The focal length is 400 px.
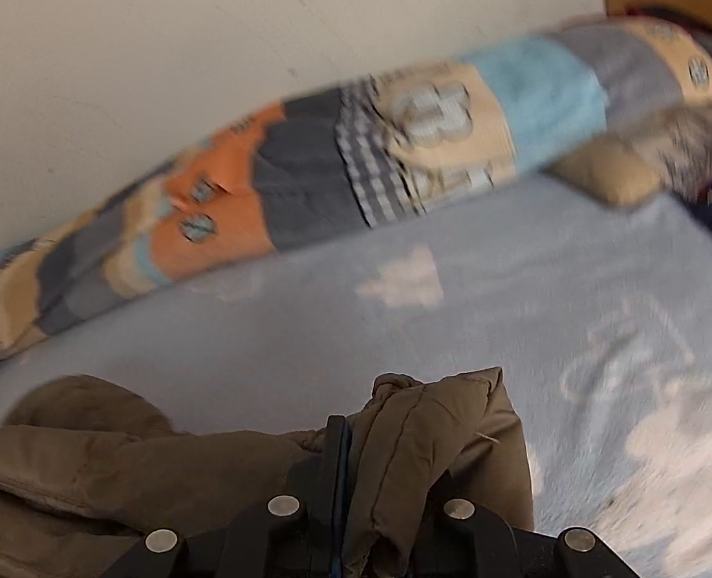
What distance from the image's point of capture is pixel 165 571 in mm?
51

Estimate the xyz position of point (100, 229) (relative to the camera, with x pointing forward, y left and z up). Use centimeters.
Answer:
(53.6, 40.3, 10.3)

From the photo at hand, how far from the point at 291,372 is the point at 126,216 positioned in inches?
15.92

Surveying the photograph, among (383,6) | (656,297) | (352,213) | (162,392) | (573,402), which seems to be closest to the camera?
(573,402)

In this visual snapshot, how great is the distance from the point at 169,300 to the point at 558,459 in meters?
0.499

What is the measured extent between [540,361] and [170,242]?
1.513 feet

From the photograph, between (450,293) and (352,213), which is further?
(352,213)

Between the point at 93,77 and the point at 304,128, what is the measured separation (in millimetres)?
712

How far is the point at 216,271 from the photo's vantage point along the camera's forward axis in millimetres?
522

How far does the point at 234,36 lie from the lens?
73.3cm

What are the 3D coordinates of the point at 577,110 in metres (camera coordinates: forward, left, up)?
(0.356, -0.238, 0.201)

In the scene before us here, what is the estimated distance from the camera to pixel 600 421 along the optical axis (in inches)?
8.13

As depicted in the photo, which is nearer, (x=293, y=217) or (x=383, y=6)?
(x=293, y=217)

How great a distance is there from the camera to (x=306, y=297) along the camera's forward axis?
423 mm

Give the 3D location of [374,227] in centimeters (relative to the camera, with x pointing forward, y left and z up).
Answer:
(48.9, -2.2, 7.5)

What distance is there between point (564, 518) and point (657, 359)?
5.54 inches

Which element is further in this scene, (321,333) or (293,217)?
(293,217)

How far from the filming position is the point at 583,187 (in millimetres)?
427

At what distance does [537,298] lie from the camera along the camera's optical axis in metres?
0.318

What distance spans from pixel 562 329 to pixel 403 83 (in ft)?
1.274

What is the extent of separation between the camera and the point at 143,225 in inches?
20.35

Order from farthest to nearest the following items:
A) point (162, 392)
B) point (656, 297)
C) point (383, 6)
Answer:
point (383, 6)
point (162, 392)
point (656, 297)

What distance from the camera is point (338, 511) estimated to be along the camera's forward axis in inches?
3.03
